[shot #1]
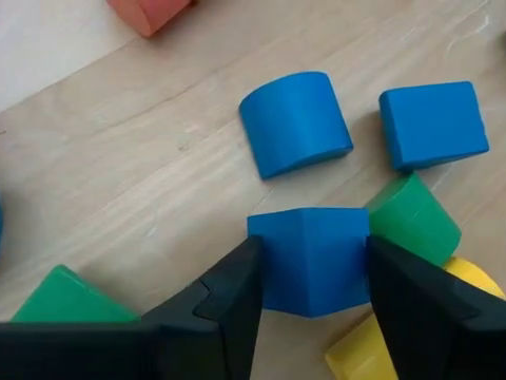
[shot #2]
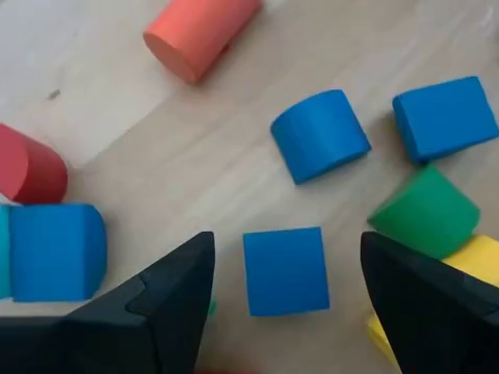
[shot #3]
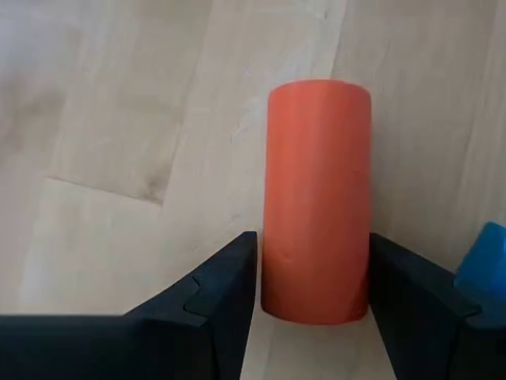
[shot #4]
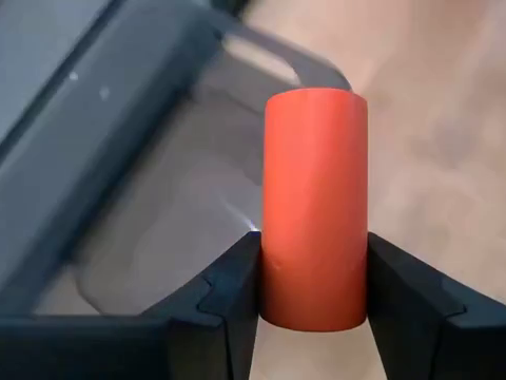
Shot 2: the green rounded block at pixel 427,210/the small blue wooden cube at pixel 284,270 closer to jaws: The small blue wooden cube.
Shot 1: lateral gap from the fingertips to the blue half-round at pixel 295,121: 0.005 meters to the left.
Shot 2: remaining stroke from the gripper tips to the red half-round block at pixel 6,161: 0.026 meters.
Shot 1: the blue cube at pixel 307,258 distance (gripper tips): 0.018 meters.
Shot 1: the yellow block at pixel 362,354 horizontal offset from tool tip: 0.017 meters to the right.
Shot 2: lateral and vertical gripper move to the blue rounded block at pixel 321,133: 0.018 meters to the right; 0.029 meters up.
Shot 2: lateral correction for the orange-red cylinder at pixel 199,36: Left.
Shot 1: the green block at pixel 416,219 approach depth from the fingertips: 0.010 meters.
